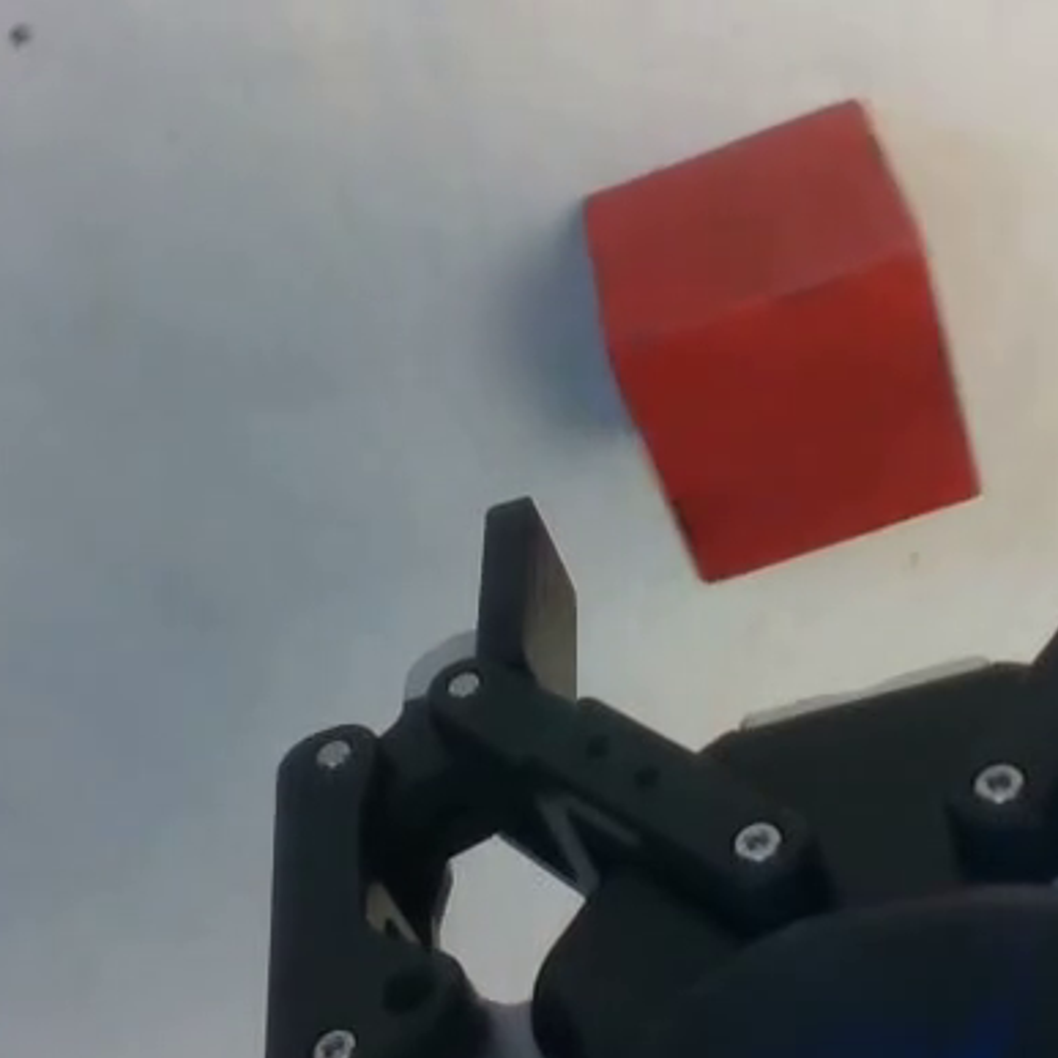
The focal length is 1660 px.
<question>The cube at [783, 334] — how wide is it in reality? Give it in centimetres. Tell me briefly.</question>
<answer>It's about 4.8cm across.</answer>
